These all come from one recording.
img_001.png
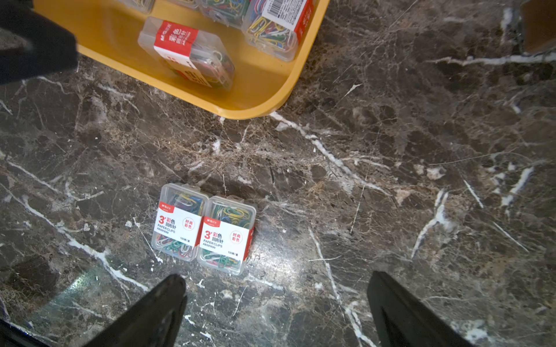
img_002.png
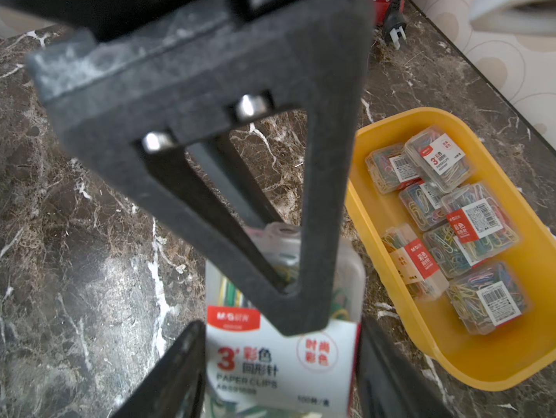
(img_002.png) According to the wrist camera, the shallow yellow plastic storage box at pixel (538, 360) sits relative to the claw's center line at 12.8cm down.
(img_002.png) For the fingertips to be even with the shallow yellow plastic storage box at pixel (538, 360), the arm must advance 6.9cm.
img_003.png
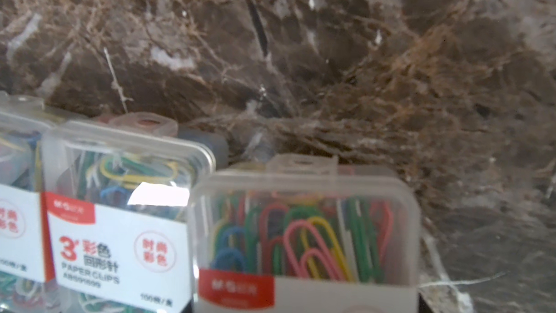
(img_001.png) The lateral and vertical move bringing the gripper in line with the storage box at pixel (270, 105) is 0.5cm left and 6.6cm up.
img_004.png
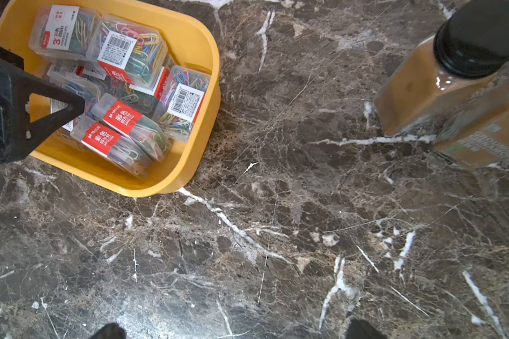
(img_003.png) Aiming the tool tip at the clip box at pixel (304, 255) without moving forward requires 0.1cm left and 3.7cm up.
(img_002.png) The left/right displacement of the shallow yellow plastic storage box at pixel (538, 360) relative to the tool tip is 21.0cm right.
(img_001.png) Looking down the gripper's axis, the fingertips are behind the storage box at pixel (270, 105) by 8.0cm.
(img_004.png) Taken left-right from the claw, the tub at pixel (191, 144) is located 3.9cm left.
